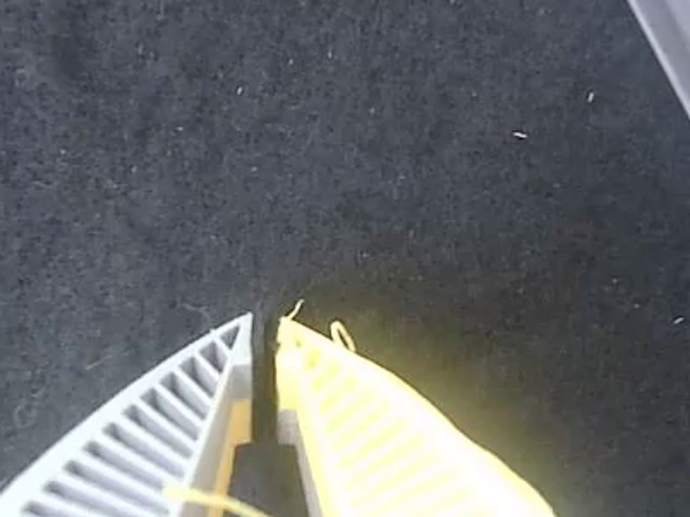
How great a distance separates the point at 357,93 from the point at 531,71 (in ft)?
0.10

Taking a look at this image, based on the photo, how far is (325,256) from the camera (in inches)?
5.38

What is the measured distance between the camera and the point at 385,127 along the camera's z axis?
136 millimetres

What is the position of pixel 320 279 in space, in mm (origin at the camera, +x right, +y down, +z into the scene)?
(-4, 4, 137)

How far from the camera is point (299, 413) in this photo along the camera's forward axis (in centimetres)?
11.1

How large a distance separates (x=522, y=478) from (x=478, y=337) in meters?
0.02

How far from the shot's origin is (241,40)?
0.14 meters

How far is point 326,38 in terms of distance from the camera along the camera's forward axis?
0.452ft

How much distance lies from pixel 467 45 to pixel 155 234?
65 mm

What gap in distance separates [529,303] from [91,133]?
0.08 metres

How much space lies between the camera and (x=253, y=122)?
5.43 inches

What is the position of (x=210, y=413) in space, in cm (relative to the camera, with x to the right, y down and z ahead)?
(-1.8, 2.1, 10.6)

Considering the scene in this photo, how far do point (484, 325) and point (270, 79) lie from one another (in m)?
0.06

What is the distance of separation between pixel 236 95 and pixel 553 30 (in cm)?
5.7

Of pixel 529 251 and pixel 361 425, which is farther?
pixel 529 251

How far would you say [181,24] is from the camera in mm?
139

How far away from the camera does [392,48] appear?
5.38 inches

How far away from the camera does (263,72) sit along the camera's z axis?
0.453 ft

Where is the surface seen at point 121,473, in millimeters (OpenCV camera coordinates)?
(-27, 26, 95)
